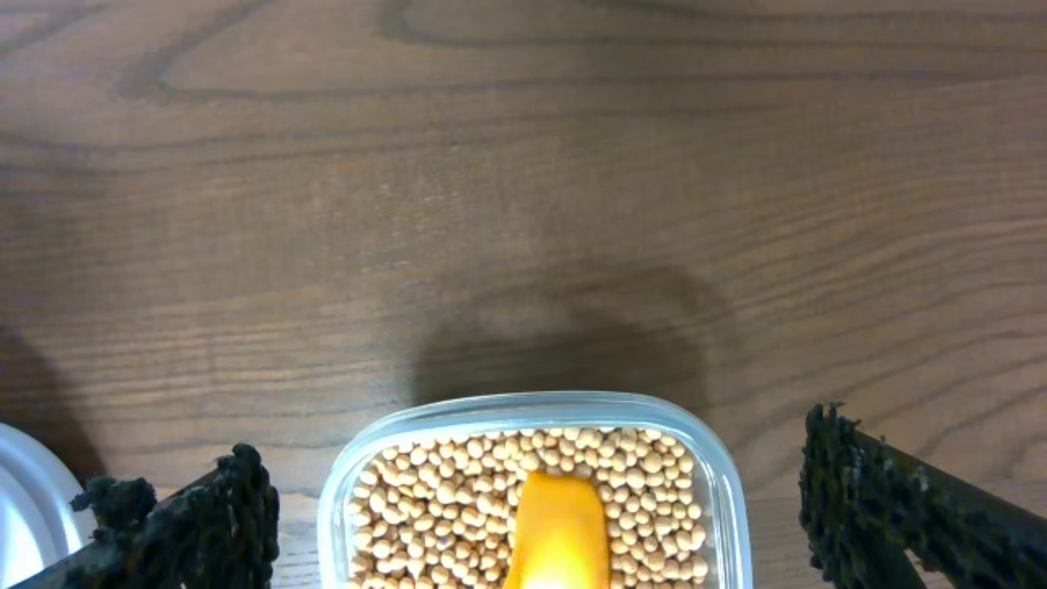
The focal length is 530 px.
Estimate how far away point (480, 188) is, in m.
0.266
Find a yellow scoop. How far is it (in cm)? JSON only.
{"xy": [561, 562], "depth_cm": 18.5}
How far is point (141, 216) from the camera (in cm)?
27.7
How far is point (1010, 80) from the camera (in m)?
0.249
